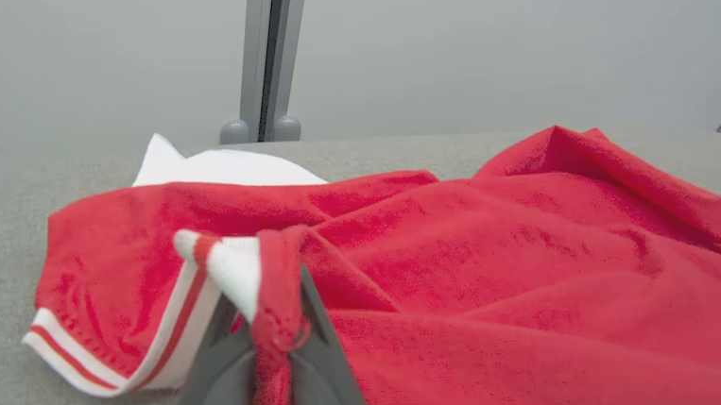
What's the camera's distance to the striped hem at (112, 379) (centimeters)? Just the number. Not visible? Then just say none. Answer: 14.0
Say the depth of the point at (605, 319). (Unit: centimeters) Just the number. Answer: 19.4
What distance separates the point at (621, 335) from the camera (centimeters)? Just the number. Answer: 19.1
